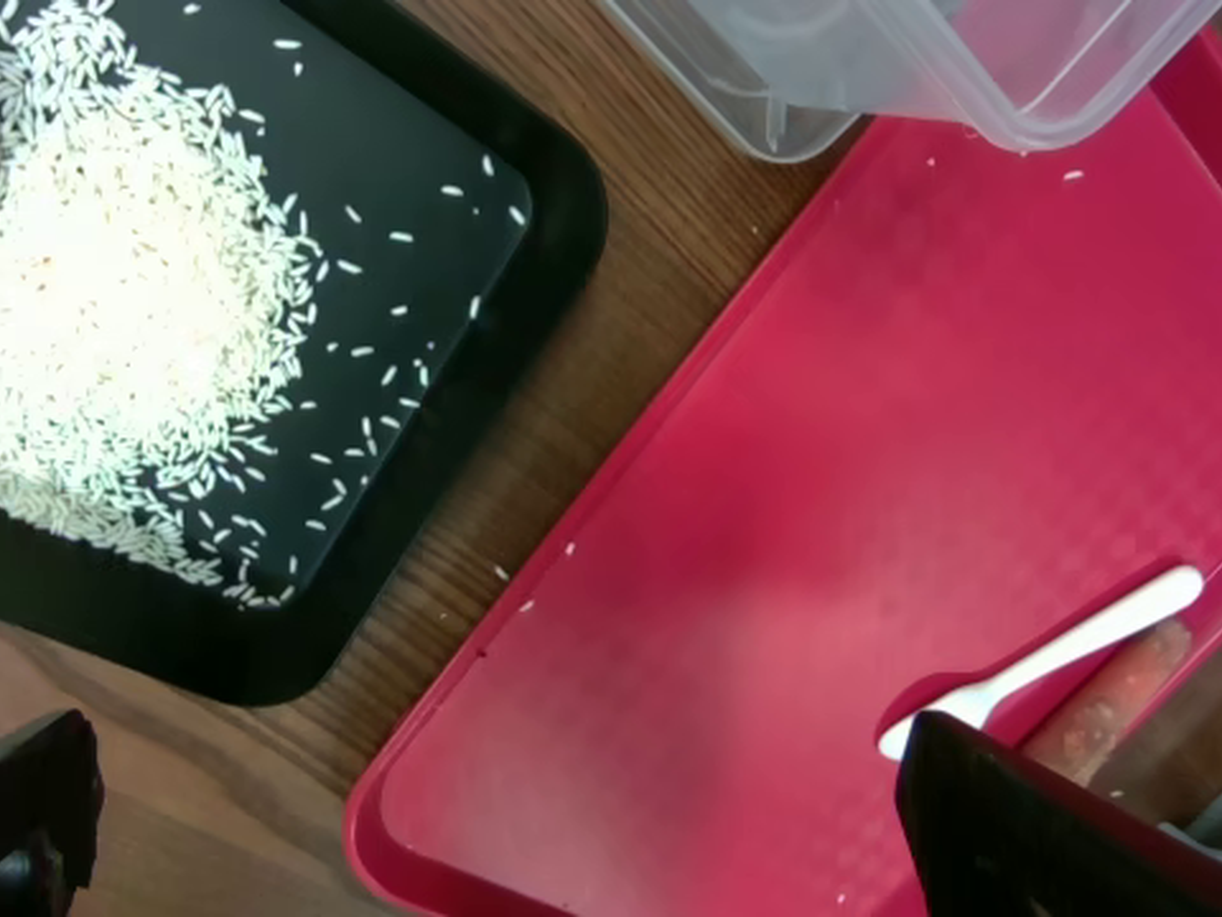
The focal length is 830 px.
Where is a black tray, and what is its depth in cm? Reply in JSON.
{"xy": [388, 123], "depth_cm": 23.1}
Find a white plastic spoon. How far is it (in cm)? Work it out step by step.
Pixel: (1169, 594)
Opposite edges: (883, 755), (1203, 576)
Size in pixels = √((1203 - 883)² + (755 - 576)²) = 367 px
True size ≈ 16.0 cm
Distance = focal length · true size / size in pixels = 830 · 16.0 / 367 = 36.2 cm
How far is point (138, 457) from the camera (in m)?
0.249
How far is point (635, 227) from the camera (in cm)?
25.9
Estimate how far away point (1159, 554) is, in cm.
35.8
